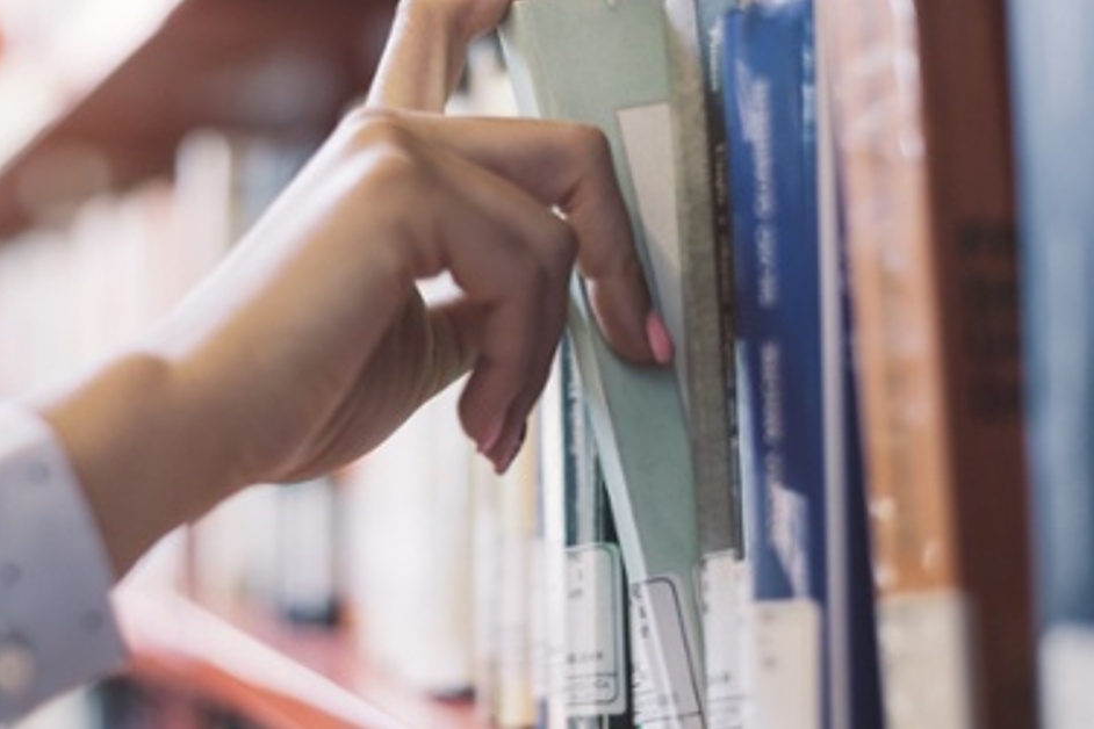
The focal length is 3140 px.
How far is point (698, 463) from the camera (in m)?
0.96
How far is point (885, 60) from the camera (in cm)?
84.8
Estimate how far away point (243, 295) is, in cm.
95.2
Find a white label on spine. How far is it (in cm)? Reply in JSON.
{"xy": [657, 201], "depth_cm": 97.6}
